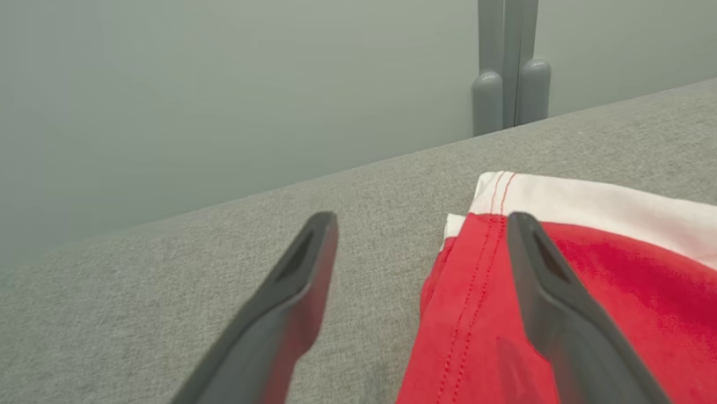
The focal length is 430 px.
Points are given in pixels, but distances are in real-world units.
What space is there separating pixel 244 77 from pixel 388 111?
0.566ft

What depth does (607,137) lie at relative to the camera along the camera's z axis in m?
0.240

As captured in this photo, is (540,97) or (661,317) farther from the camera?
(540,97)

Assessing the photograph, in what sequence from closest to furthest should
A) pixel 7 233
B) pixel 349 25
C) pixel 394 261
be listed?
pixel 394 261
pixel 349 25
pixel 7 233

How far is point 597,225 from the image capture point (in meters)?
0.169

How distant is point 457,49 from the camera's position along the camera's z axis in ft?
1.633

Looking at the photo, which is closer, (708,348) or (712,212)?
(708,348)

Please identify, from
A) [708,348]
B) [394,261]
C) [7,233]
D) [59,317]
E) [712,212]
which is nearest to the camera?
[708,348]

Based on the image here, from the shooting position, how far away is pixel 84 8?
420 mm

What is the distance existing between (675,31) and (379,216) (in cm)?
54.4

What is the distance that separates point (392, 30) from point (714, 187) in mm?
360

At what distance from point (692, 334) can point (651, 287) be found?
2.0cm

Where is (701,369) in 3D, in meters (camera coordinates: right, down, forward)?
(0.107, 0.053, 0.121)

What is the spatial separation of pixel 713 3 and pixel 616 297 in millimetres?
571

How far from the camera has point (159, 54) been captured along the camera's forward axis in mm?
458

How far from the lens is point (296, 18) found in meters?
0.450

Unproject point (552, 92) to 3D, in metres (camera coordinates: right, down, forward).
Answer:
(0.263, -0.149, 0.561)

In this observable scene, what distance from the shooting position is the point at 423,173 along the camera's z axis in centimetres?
24.8

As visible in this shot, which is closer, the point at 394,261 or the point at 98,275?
the point at 394,261

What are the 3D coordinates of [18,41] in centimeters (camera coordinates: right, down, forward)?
(-32.2, -15.3, 43.2)

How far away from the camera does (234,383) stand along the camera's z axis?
6.8cm

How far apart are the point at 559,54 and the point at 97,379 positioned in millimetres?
559

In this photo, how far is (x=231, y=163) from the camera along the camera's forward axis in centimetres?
56.1
